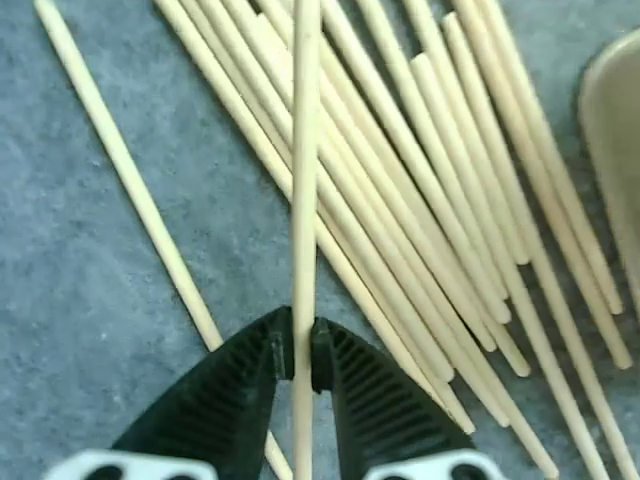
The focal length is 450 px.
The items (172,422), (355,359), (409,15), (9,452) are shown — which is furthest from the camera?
(9,452)

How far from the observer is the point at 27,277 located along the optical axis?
148mm

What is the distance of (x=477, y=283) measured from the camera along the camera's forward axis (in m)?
0.15

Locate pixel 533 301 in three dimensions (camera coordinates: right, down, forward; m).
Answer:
(0.073, 0.022, 0.163)

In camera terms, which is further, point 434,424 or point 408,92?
point 408,92

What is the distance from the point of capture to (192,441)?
8.0cm

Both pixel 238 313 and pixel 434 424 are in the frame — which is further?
pixel 238 313

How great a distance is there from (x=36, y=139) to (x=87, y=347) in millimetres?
70

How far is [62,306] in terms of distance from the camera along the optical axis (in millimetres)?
150

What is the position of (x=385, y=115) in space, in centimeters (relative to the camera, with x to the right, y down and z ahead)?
(1.7, -4.0, 14.2)

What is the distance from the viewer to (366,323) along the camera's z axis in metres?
0.16

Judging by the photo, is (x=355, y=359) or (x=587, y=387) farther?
(x=587, y=387)

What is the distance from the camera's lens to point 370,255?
0.15 m

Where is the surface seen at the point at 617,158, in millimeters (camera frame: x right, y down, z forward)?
(91, -26, 144)

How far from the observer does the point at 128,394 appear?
15.8 cm

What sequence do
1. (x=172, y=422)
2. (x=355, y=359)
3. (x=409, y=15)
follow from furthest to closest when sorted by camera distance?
(x=409, y=15) → (x=355, y=359) → (x=172, y=422)

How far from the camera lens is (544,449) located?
6.89 inches

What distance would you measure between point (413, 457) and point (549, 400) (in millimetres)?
117

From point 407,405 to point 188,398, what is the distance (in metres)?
0.04

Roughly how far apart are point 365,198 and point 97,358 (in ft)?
0.35

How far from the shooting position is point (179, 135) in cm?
14.4

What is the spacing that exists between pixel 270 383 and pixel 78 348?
0.277ft

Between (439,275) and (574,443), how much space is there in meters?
0.09
